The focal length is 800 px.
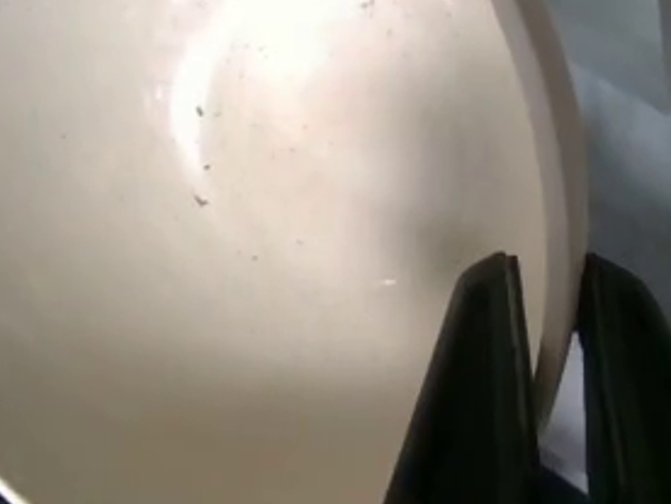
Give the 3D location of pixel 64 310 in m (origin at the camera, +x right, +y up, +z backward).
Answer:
(-0.068, -0.016, -0.219)

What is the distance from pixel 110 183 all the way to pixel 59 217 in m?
0.015

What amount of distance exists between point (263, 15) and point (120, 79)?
43 millimetres

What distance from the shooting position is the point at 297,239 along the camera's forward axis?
0.212 metres

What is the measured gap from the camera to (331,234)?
8.06 inches

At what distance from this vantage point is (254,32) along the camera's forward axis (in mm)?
199

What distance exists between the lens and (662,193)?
0.684m

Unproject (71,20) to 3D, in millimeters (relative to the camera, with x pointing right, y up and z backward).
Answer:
(-61, 55, -207)

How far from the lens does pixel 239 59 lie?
20.4 centimetres

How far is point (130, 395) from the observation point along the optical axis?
8.31 inches

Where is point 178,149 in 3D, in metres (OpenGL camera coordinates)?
(-0.039, 0.026, -0.218)

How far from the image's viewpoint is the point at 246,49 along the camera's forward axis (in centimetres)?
20.2

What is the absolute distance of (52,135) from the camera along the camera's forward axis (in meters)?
0.218

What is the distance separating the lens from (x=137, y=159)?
0.220m
